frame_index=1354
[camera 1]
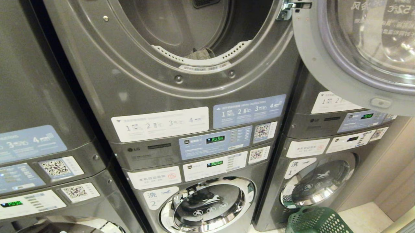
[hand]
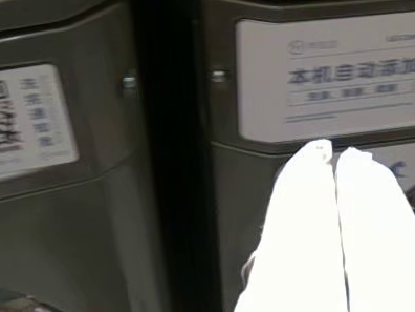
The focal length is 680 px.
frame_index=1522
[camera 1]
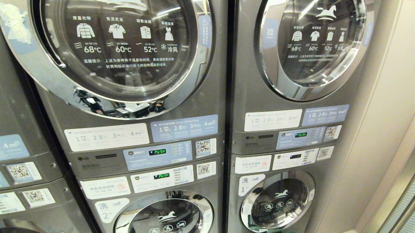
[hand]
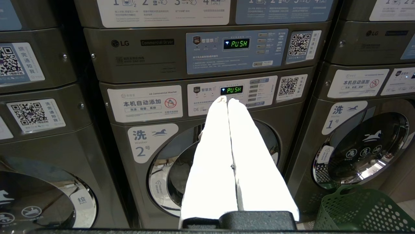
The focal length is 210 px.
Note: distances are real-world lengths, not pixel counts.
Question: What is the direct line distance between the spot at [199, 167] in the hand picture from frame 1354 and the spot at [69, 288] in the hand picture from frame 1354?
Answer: 6.1 inches

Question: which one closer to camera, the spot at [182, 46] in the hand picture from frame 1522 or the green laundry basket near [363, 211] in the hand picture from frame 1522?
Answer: the spot at [182, 46] in the hand picture from frame 1522

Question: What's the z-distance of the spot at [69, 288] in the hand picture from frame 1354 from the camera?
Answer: 24.1 inches

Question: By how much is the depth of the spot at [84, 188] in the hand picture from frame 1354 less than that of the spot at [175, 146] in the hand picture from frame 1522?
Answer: 6.5 inches

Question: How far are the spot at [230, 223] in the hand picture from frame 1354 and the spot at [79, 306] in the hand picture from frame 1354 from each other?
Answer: 6.3 inches

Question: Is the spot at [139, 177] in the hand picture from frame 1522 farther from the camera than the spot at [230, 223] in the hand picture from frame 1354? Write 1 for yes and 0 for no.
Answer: 1

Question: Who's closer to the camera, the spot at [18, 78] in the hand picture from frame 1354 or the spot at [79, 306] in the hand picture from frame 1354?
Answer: the spot at [18, 78] in the hand picture from frame 1354

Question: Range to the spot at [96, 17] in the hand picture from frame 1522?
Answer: 17.5 inches

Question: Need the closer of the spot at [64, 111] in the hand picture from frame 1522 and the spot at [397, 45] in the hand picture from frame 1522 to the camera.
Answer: the spot at [64, 111] in the hand picture from frame 1522

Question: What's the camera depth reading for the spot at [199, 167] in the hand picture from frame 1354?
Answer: 24.3 inches

